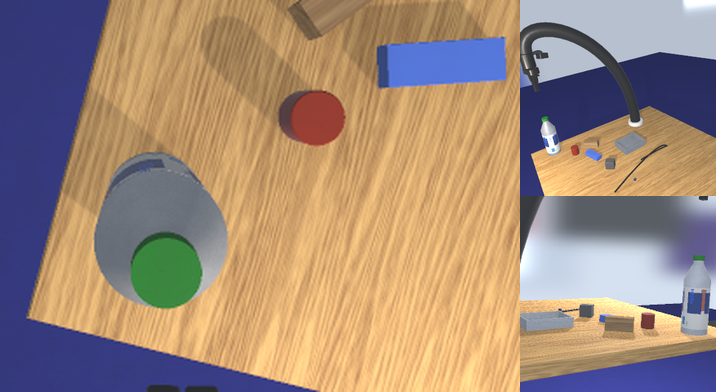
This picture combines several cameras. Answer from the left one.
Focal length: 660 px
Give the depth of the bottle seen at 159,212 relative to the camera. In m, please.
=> about 0.305 metres
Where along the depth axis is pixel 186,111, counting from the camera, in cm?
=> about 46.5 centimetres
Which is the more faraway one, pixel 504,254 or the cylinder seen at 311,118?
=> pixel 504,254
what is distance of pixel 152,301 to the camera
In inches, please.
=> about 10.9 inches
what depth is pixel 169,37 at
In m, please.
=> about 0.456 metres
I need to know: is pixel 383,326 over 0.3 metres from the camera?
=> yep
